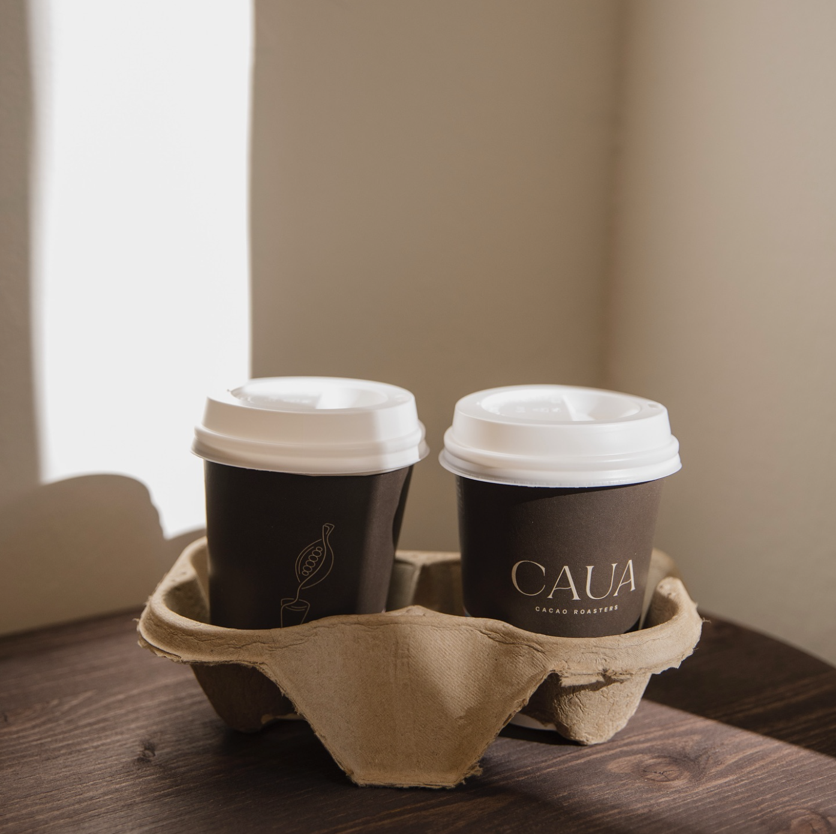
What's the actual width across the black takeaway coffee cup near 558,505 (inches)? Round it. 4
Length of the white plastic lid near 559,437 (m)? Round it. 0.09
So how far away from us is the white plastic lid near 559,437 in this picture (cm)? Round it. 45
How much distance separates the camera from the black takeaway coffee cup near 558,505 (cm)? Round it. 45
